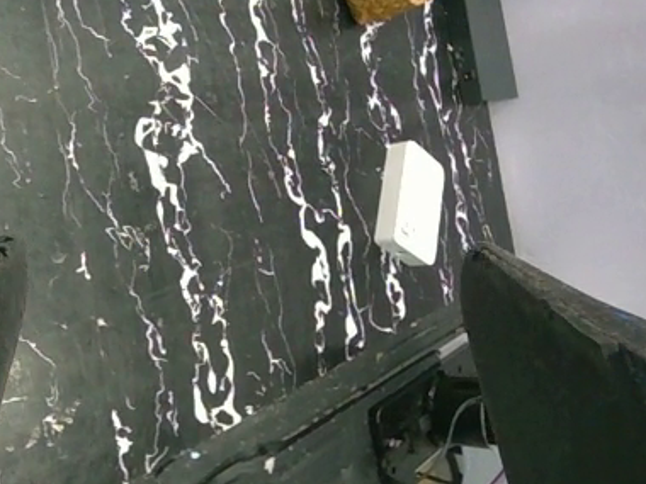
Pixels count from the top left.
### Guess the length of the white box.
4.3 inches.

